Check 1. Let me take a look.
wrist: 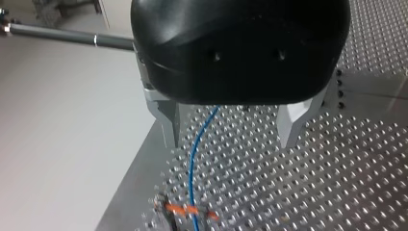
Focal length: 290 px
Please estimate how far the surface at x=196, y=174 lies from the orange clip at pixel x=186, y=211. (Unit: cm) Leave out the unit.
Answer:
21
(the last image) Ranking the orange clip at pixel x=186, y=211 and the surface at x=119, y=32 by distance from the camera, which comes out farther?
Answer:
surface at x=119, y=32
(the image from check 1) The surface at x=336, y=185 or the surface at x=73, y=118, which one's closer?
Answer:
surface at x=336, y=185
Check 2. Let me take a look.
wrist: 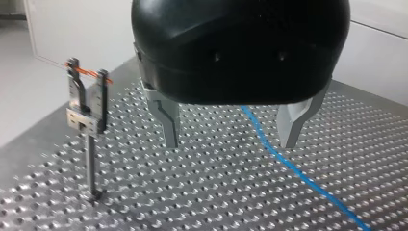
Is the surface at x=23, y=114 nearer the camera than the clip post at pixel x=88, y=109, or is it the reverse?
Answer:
clip post at pixel x=88, y=109
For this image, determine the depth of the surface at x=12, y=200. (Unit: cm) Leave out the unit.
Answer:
31
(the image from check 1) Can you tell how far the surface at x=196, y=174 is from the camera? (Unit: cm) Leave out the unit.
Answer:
39
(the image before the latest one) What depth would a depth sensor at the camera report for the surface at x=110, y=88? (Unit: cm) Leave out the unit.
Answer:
164
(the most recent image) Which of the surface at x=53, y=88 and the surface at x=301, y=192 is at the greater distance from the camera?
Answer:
surface at x=53, y=88
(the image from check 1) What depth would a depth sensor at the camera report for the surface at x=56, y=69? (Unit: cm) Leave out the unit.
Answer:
177
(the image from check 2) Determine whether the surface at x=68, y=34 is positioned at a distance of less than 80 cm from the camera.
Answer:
no
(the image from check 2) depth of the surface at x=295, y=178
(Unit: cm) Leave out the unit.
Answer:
42
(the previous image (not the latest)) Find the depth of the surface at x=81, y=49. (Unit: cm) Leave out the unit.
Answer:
191
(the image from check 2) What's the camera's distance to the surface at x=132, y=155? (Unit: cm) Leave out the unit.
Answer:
39
